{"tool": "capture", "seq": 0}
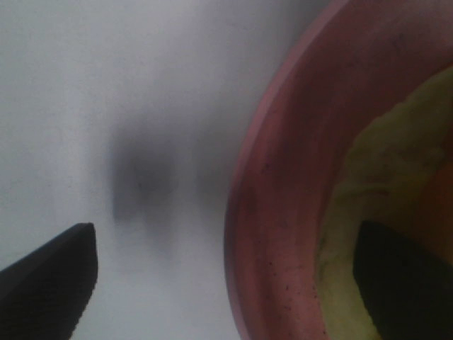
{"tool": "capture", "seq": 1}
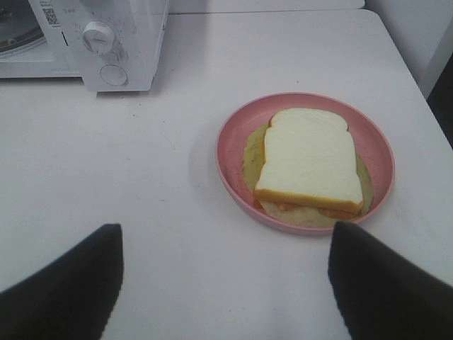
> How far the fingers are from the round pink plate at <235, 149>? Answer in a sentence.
The gap is 13.0 in.
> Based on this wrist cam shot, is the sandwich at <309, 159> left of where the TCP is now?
no
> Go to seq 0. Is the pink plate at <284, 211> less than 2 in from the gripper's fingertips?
yes
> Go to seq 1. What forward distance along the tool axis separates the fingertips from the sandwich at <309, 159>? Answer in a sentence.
I'd say 10.0 in.
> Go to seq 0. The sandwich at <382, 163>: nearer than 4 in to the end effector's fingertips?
yes
